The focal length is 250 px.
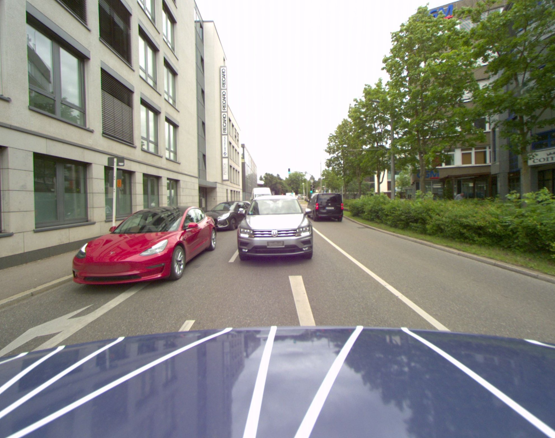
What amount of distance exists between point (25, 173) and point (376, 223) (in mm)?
14195

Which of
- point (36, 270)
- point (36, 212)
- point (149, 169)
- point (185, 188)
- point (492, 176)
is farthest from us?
point (492, 176)

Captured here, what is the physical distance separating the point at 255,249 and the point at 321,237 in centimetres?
568

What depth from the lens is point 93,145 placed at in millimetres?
8417

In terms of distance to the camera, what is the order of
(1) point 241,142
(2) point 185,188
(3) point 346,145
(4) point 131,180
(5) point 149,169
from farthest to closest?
(1) point 241,142 → (3) point 346,145 → (2) point 185,188 → (5) point 149,169 → (4) point 131,180

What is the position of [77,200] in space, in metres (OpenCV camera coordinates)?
(-6.58, -0.61, 8.26)

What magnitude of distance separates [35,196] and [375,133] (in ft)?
84.5

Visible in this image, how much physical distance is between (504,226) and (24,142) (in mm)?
11895

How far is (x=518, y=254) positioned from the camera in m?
6.01

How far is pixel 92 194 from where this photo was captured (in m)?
8.45

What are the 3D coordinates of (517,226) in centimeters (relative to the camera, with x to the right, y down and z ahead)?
(563, 17, 608)

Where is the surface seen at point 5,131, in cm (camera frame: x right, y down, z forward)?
(-619, -200, 556)

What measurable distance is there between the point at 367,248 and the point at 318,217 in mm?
6875

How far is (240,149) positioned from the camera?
150 feet

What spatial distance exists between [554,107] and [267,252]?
1520 centimetres

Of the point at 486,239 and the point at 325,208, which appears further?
the point at 325,208

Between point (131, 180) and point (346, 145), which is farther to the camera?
point (346, 145)

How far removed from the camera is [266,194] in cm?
2647

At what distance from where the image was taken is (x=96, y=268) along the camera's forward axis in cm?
424

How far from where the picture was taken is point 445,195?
22.7 metres

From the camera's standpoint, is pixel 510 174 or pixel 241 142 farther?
pixel 241 142

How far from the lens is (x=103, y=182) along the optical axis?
908cm

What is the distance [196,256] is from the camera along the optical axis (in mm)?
6453
